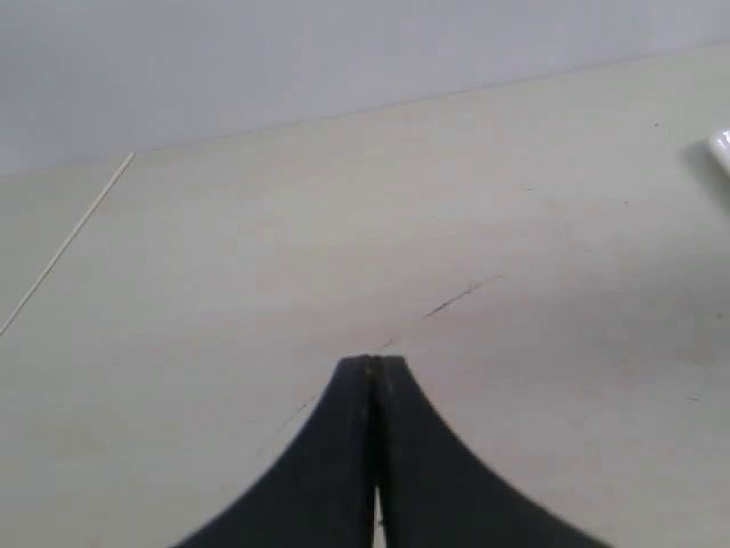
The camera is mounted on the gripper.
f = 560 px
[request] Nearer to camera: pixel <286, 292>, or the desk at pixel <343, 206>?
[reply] Pixel <286, 292> is closer to the camera.
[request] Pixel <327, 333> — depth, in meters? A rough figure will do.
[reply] About 0.38 meters.
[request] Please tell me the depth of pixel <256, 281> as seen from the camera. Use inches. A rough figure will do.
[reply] About 17 inches from the camera.
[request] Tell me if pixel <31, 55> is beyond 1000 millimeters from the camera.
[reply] no
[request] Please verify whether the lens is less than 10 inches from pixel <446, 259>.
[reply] no
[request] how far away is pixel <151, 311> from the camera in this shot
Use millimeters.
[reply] Maybe 442 millimeters.
